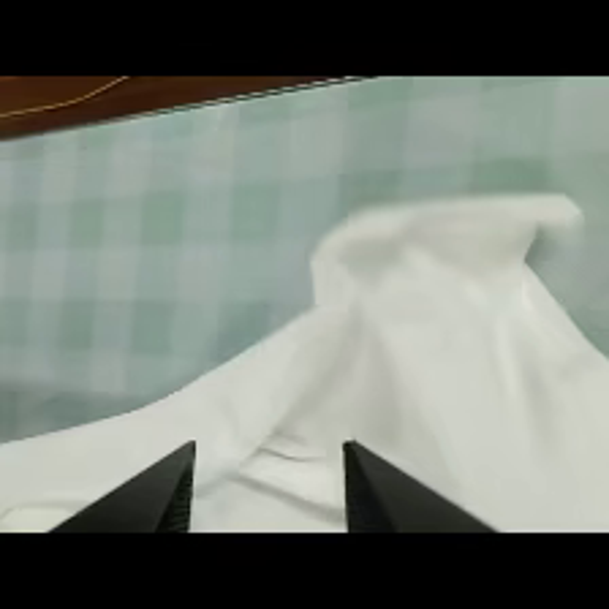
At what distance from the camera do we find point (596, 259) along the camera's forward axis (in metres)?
0.307

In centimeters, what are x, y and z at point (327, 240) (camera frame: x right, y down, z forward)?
(3.9, -6.0, 38.1)

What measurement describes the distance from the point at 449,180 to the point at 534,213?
2.01 inches

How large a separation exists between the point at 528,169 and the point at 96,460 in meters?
0.348

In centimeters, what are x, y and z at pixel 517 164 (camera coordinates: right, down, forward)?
(13.4, -9.2, 33.1)

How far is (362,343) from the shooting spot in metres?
0.363

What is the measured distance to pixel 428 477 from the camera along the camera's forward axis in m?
0.337

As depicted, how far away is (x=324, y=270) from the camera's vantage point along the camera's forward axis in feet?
1.252

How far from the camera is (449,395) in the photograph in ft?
1.095

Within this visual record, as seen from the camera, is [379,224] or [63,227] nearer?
[379,224]

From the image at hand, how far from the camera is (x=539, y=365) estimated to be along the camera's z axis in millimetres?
312

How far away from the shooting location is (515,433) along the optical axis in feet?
1.035

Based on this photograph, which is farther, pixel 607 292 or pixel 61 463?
pixel 61 463

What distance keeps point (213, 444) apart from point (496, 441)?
17.8 centimetres

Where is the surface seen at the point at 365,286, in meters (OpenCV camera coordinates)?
(0.060, -0.030, 0.367)

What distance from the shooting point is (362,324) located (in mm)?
363

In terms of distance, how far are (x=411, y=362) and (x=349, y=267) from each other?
70 mm

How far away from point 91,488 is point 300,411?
187 mm

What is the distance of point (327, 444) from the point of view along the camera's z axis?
14.76 inches

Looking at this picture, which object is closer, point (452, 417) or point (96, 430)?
point (452, 417)

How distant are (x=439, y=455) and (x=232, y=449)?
13.3cm
